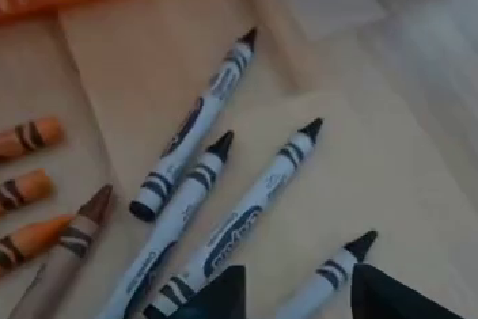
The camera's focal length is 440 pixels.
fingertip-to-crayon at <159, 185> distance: 59 mm
